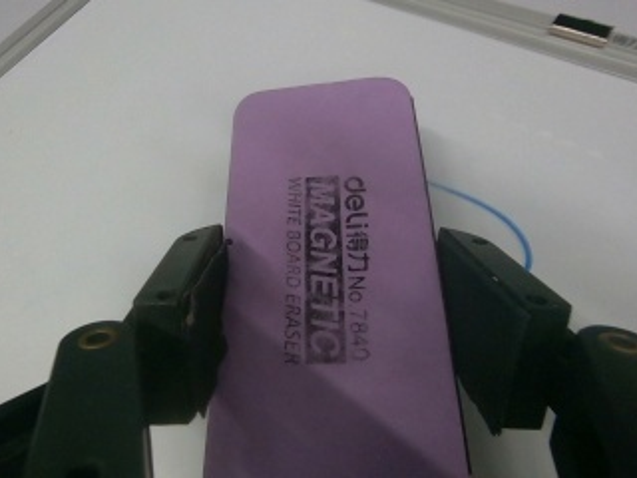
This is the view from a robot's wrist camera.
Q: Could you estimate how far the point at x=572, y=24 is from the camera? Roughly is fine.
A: 16 centimeters
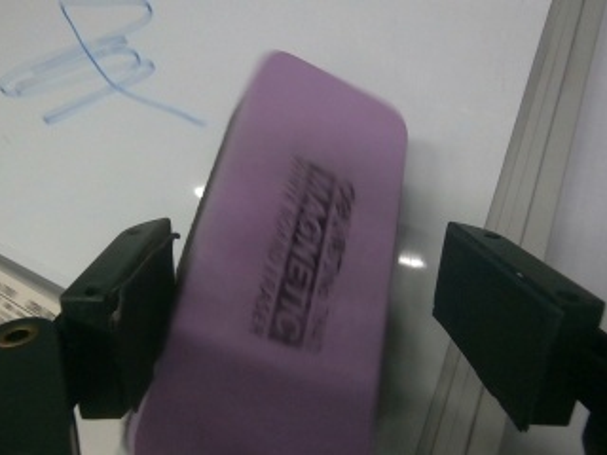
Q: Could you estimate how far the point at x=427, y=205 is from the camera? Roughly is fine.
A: 14 centimeters
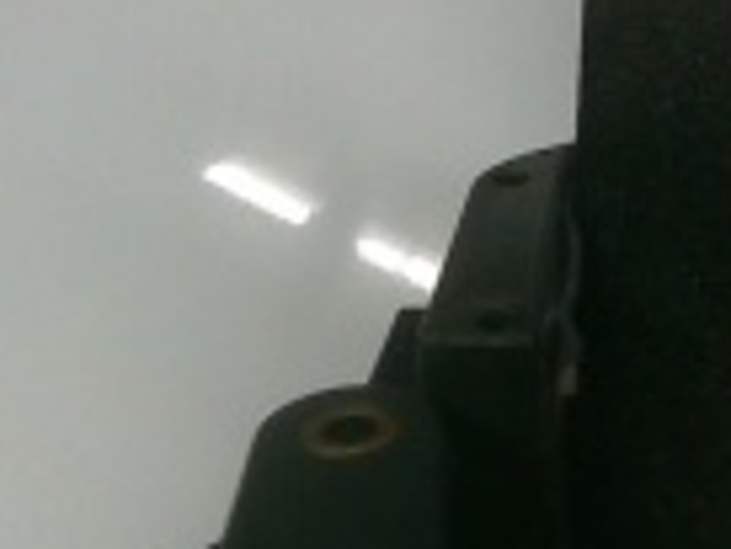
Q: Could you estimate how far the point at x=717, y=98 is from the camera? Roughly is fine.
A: 10 centimeters
